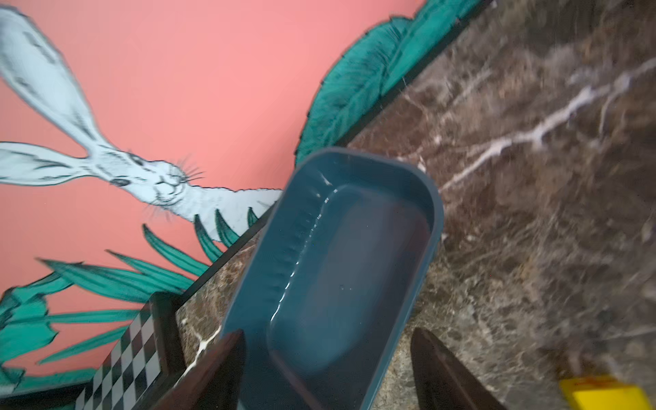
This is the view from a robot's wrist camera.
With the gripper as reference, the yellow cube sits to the right.
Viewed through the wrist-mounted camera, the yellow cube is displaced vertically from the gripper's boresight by 6.0 centimeters down.
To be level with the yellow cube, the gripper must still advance 1.4 centimeters.
